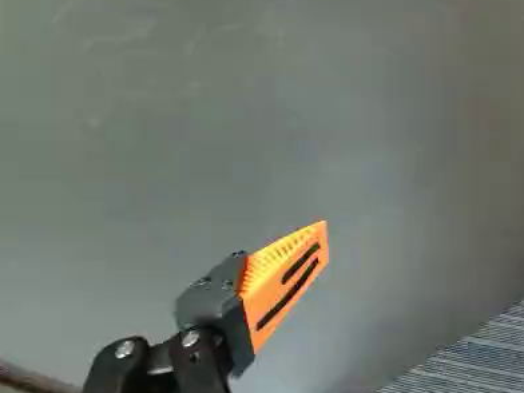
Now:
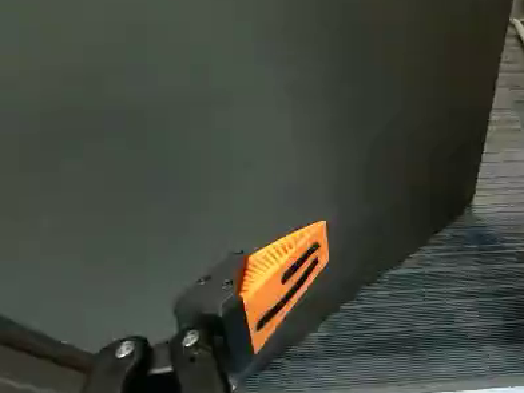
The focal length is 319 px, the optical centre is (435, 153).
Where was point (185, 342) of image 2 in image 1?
on the gripper
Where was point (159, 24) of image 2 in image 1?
[273, 106]
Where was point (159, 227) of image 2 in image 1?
hidden
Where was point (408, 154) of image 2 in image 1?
[517, 226]
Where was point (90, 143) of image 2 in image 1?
[184, 233]
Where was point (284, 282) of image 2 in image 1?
on the gripper
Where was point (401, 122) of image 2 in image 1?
[518, 193]
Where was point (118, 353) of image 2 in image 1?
on the gripper
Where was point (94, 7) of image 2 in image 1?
[199, 90]
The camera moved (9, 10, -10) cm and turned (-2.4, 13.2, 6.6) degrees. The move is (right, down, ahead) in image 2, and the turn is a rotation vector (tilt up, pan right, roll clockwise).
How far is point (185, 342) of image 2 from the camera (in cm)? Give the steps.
Match in image 1: it moves with the camera, so can't triangulate
Depth ≈ 9.9 cm
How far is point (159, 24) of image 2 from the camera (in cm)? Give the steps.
Match in image 1: (273, 106)
Lens distortion: small
Corrected for the turn = (273, 106) rotated by (2.4, -13.2, -6.6) degrees = (158, 110)
Parallax in y = 110 - 24 = 86 px
Pixels from centre = 110 - 153 = -43 px
Depth = (focal length · move down - pixels from centre · move ahead) / parallax = (319 · 10 - (-43) · (-10)) / 86 = (3190 - 430) / 86 = 2760 / 86 = 32.1 cm
